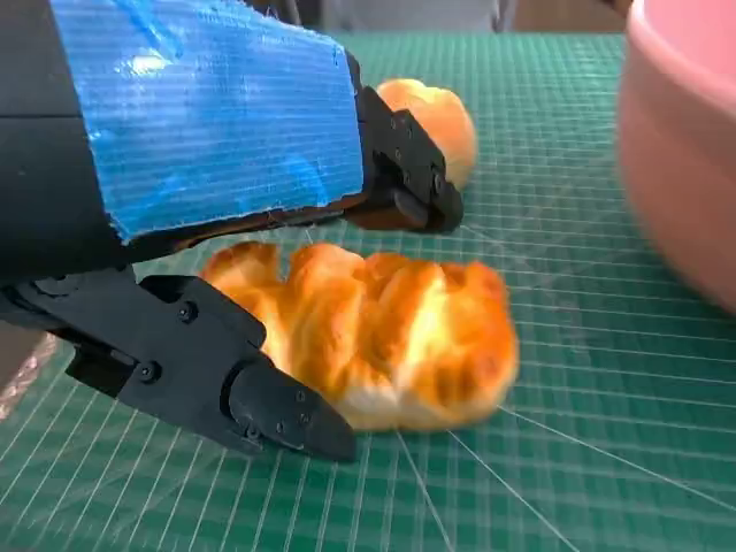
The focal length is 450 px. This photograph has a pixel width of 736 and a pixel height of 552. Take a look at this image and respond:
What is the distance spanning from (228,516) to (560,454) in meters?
0.107

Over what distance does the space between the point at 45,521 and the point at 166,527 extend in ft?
0.128

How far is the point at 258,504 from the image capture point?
14.0 cm

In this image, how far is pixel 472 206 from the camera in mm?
235

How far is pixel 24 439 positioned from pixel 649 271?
257 mm

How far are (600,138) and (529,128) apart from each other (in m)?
0.043

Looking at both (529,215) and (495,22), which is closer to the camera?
(529,215)

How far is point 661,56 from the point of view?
0.423 ft

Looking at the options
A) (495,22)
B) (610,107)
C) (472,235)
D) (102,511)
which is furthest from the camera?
(495,22)

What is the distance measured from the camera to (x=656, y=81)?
0.131 meters

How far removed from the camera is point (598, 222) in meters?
0.222

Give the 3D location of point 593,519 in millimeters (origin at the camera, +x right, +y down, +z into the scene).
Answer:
(67, 71, 132)

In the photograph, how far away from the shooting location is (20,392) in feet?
0.563

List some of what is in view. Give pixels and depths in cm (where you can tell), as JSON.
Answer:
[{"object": "round bun", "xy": [444, 114], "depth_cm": 21.7}, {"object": "braided bread", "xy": [378, 332]}]

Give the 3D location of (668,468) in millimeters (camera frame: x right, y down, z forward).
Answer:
(96, 60, 141)

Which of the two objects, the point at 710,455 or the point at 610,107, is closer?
the point at 710,455

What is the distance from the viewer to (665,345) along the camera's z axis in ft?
0.564

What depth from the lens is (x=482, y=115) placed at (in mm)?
300
